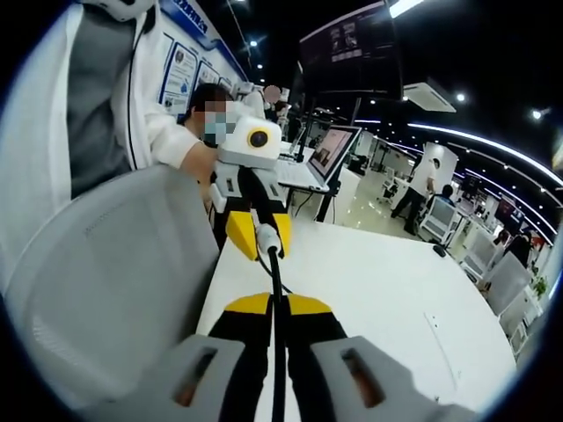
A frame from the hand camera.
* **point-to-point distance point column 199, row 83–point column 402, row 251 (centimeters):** 308
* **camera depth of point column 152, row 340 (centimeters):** 18
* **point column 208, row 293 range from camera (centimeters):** 32
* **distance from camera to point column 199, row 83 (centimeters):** 210
